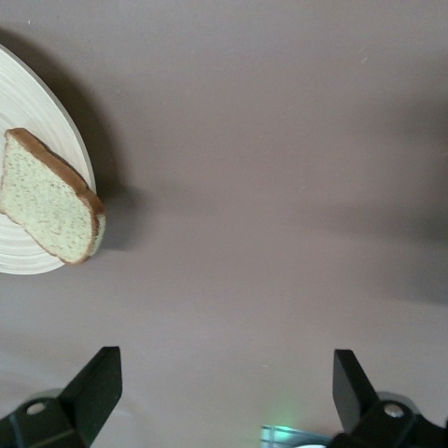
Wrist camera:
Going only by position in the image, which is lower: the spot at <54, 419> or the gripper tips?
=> The spot at <54, 419> is lower in the image.
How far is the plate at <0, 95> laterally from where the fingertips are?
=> About 10.1 inches to the left.
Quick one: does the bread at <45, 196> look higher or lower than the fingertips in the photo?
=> In the photo, the bread at <45, 196> appears higher than the fingertips.
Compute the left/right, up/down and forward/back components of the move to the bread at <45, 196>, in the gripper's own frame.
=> The gripper should go 8.5 inches to the left, 2.5 inches up and 9.4 inches forward.
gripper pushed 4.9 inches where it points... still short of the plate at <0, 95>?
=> yes
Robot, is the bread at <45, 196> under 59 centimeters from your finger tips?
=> yes
